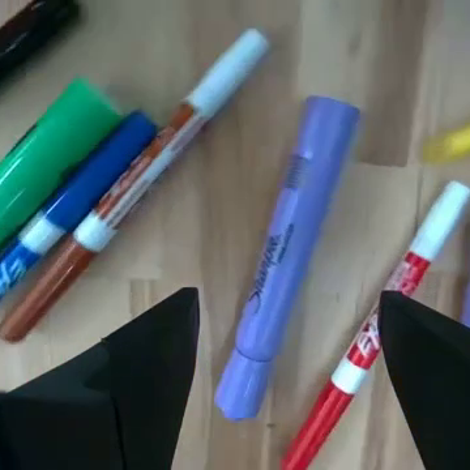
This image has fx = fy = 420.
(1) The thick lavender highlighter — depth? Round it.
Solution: 6 in.
